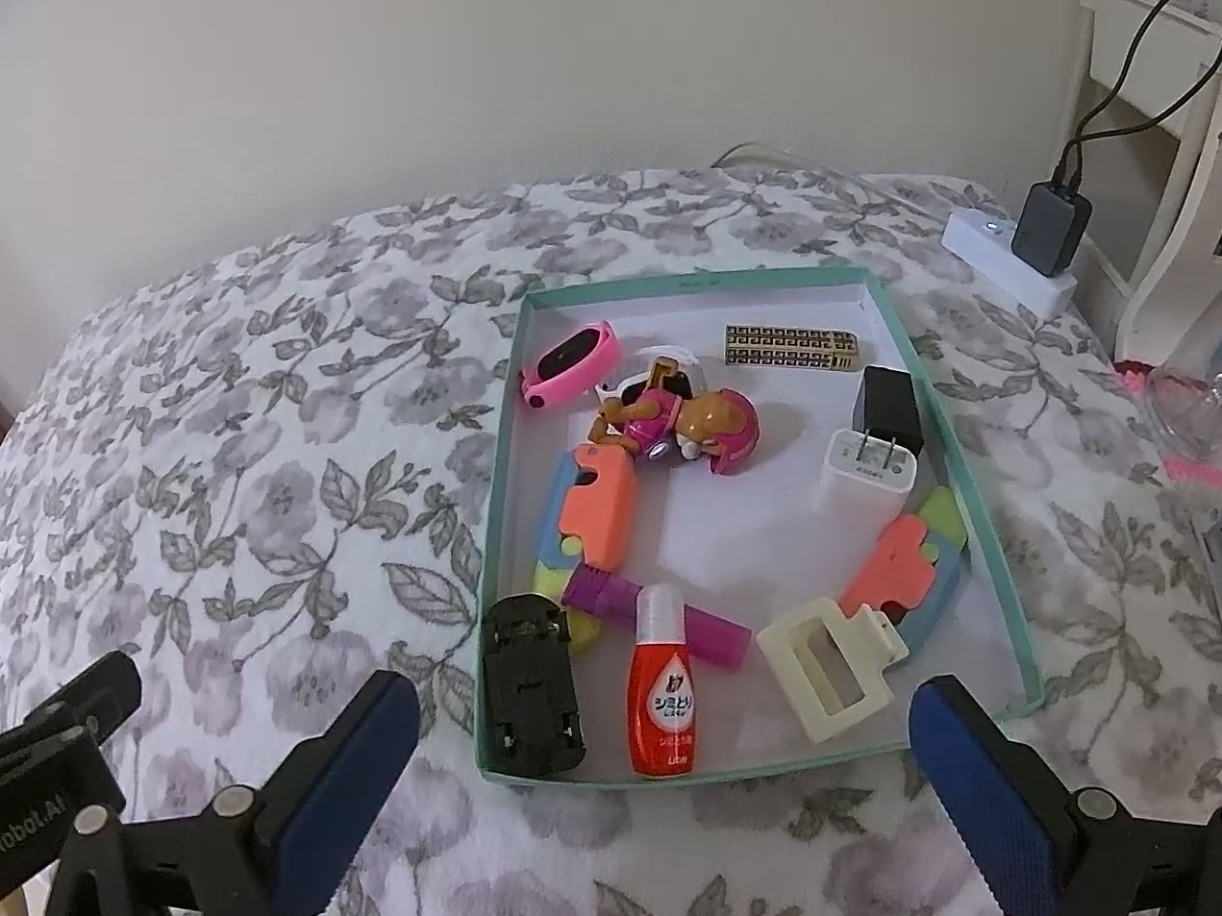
In top-left-origin pixel coordinates, is the y of the plugged adapter at <1052, 222> minus the y of the red bottle at <661, 707> positive or negative? negative
In a nearest-first ordering of the plugged adapter at <1052, 222> and the red bottle at <661, 707> by distance from the camera, would placing the red bottle at <661, 707> second be wrong or correct? wrong
If a sensor reports each object's distance from the lens in meters, which reading would be lower, the plugged adapter at <1052, 222> or the red bottle at <661, 707>? the red bottle
If this photo were flipped left-to-right, on which side would the plugged adapter at <1052, 222> appear, left or right? left
Does a tool sliding straight from the red bottle at <661, 707> to the plugged adapter at <1052, 222> move toward the image's left edge? no
With y measured upward from the image's bottom edge, which of the red bottle at <661, 707> or the plugged adapter at <1052, 222> comes first when sorting by y descending? the plugged adapter
